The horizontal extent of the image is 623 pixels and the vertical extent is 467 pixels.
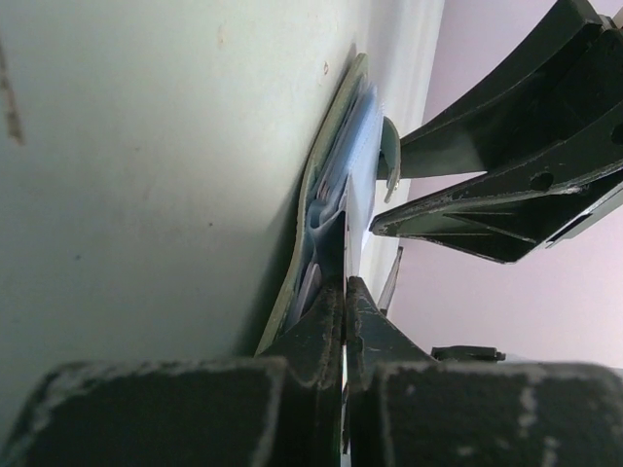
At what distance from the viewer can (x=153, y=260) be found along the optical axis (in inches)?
2.76

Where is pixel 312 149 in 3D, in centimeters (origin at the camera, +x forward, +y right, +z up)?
(13.4, 0.1, 2.7)

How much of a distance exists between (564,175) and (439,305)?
2.101ft

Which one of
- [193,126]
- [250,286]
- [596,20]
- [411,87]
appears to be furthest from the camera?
[411,87]

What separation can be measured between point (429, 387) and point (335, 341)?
0.190 feet

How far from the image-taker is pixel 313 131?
136 mm

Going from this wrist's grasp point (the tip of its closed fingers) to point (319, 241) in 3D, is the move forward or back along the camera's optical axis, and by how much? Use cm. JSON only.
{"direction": "back", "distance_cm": 1.9}

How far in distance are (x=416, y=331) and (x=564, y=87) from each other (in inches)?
26.38

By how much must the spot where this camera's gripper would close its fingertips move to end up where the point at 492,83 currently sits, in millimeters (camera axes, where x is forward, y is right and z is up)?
(40, 72, 89)

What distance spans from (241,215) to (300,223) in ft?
0.093

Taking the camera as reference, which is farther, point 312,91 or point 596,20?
point 596,20

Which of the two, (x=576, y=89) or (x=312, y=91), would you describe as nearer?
(x=312, y=91)

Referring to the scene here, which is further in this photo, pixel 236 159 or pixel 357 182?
pixel 357 182

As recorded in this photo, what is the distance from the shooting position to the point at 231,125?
85mm

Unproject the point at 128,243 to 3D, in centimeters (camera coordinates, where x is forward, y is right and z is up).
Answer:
(6.4, -2.7, -0.1)

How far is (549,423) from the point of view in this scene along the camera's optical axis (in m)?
0.029

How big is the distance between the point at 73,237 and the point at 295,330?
5.3cm

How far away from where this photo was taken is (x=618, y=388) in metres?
0.031

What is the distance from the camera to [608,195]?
0.524 ft

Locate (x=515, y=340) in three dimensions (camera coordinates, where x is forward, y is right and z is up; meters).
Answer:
(0.729, 0.372, -0.195)

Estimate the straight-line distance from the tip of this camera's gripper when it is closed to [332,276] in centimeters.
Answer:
1.6

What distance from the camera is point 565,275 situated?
669 millimetres

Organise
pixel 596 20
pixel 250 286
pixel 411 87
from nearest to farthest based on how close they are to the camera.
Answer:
pixel 250 286
pixel 596 20
pixel 411 87

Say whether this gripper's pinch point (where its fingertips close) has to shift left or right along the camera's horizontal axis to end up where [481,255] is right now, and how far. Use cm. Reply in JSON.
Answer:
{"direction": "right", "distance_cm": 7.8}

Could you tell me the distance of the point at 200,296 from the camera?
87 millimetres

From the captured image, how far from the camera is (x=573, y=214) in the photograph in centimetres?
17.4

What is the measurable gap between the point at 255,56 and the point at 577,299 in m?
0.762
